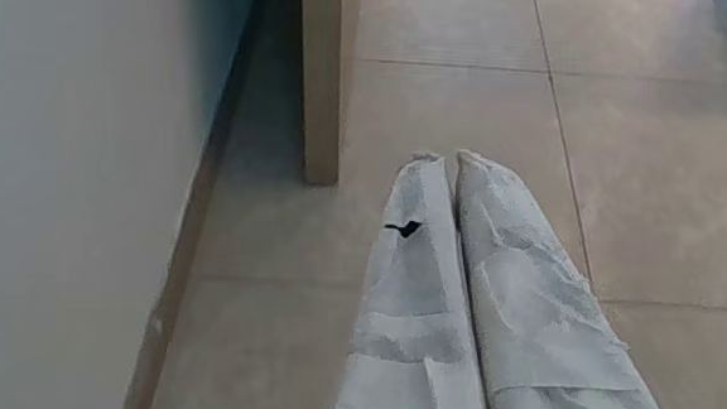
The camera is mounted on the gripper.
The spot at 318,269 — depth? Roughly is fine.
Approximately 4 feet.
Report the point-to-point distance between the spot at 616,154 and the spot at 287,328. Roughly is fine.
Approximately 2 feet.
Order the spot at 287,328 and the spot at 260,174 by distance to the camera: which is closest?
The spot at 287,328.
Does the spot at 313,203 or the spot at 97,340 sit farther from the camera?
The spot at 313,203.
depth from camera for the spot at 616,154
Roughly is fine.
Approximately 5 feet.
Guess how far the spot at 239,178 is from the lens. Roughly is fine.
Approximately 4 feet.
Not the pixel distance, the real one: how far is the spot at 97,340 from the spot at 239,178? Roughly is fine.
Approximately 2 feet.
